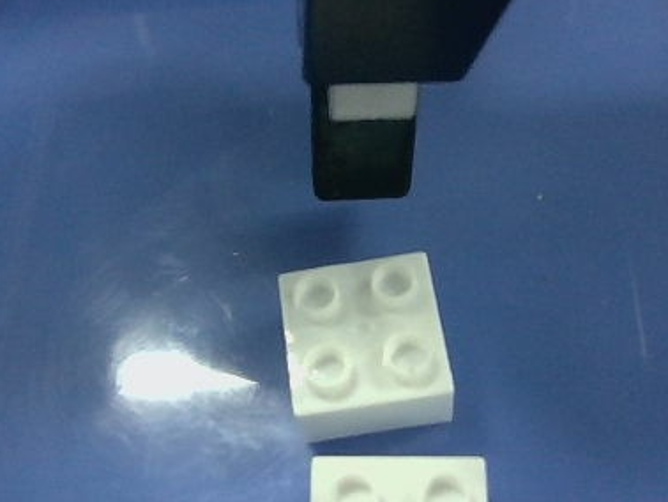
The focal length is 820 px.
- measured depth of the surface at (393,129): 17 cm
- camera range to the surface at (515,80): 22 cm
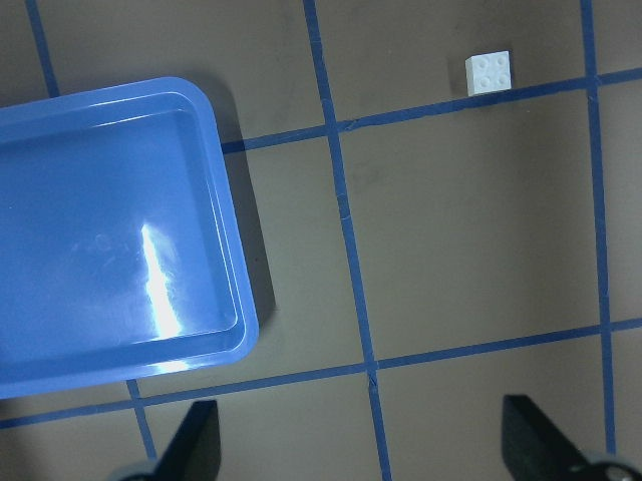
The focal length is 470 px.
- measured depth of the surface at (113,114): 42 cm
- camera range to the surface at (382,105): 43 cm
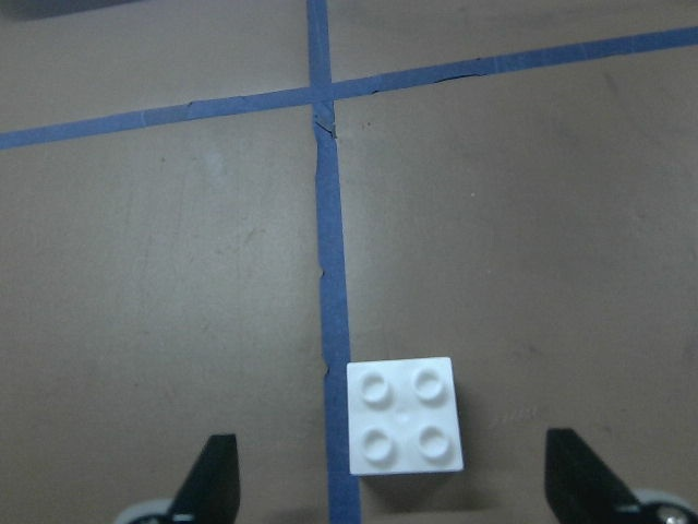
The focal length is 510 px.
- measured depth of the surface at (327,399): 17 cm
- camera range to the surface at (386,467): 14 cm
